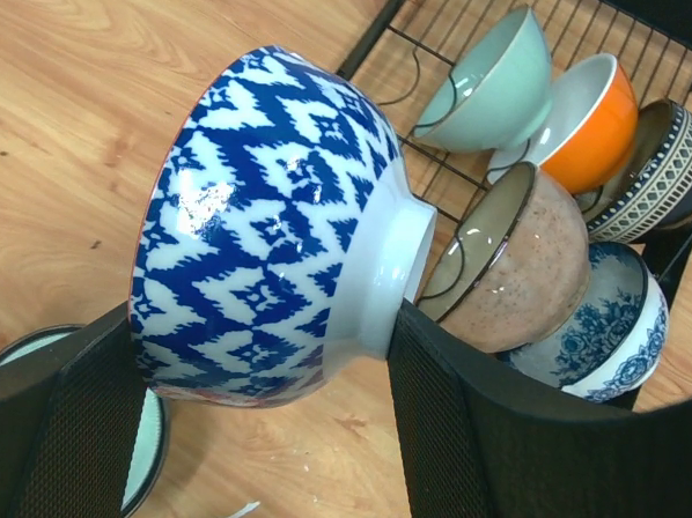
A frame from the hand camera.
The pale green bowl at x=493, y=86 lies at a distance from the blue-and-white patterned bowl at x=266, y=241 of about 269 millimeters.
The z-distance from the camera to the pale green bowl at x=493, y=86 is 320 millimeters.
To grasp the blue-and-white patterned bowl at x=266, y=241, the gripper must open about 67 millimeters.
